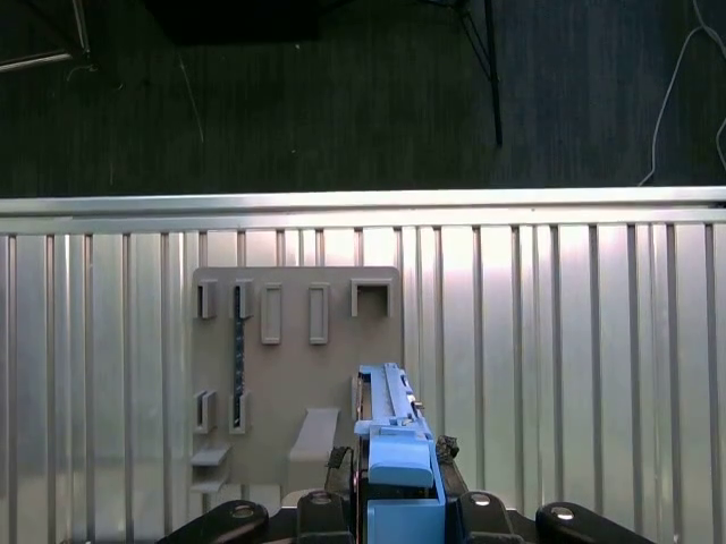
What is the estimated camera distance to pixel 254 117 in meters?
1.236

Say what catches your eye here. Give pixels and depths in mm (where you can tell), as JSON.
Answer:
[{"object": "holder", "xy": [296, 363], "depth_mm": 438}, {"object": "disk", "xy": [391, 421]}]

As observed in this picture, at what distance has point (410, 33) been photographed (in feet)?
4.018

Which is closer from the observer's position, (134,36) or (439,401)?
(439,401)

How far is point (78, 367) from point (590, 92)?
132.8 centimetres

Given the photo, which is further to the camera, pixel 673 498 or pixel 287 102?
pixel 287 102

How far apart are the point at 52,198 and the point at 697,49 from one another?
1552 mm

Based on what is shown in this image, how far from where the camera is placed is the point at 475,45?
1.182 meters

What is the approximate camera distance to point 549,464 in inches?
17.61

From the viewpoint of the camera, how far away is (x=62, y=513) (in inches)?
17.66

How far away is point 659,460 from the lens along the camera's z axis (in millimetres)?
446

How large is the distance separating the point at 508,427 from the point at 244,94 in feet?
3.713

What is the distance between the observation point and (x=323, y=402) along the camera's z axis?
1.440 ft

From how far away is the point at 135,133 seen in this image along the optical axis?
1.244m

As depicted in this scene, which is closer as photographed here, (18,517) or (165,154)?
(18,517)

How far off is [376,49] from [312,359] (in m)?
1.062

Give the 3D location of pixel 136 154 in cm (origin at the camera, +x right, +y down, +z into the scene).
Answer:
(-63.1, -34.1, 124.4)

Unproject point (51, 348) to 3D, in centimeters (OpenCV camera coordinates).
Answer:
(-31.5, 7.3, 45.0)
